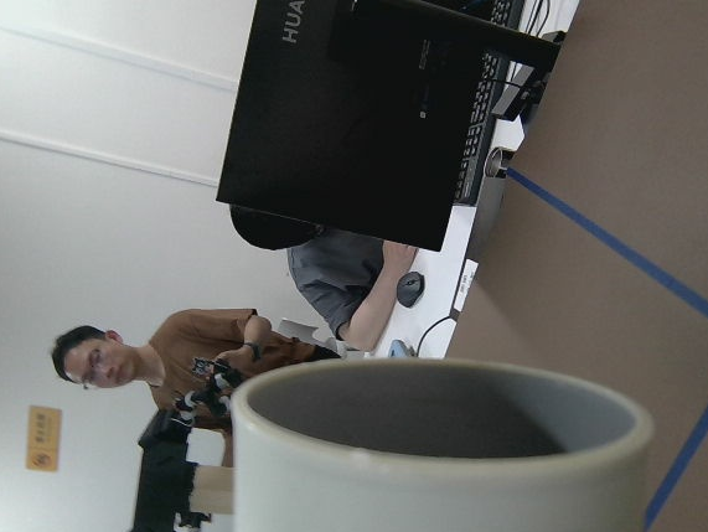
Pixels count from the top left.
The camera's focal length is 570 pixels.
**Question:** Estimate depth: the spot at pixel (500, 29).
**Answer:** 28.0 inches

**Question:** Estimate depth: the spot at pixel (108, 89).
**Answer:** 91.8 inches

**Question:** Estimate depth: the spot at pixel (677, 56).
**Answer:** 18.3 inches

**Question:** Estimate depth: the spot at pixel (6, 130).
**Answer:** 91.2 inches

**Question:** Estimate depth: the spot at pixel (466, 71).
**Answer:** 31.5 inches

